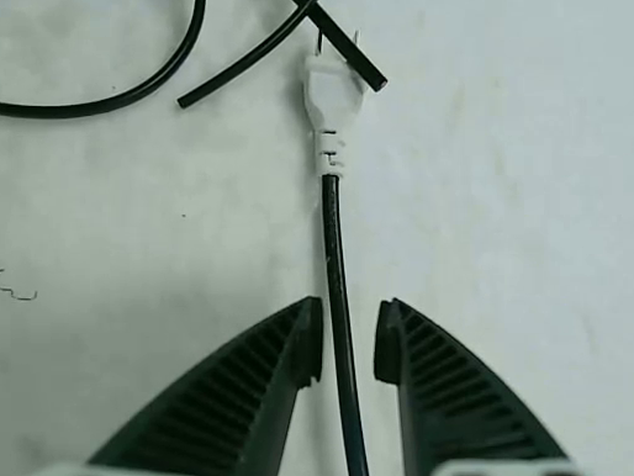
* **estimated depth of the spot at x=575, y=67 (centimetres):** 21.3
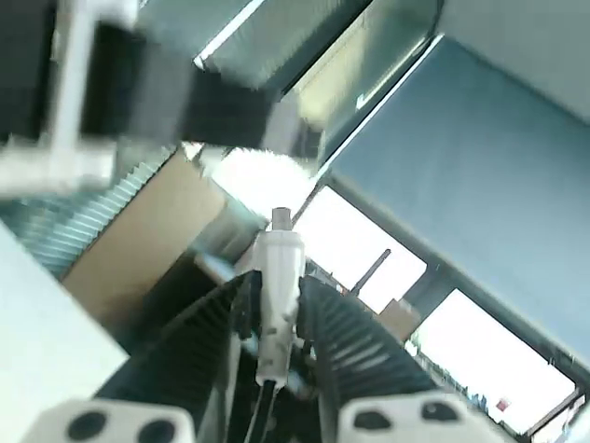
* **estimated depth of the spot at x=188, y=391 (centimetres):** 8.4
